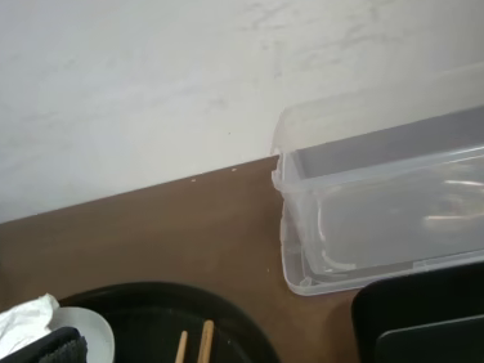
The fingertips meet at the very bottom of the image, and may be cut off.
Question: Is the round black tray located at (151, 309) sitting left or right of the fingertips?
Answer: Left

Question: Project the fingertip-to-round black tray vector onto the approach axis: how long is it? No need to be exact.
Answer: 23 centimeters

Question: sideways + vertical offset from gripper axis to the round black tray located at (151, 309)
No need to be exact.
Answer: Left: 12 centimeters, down: 18 centimeters

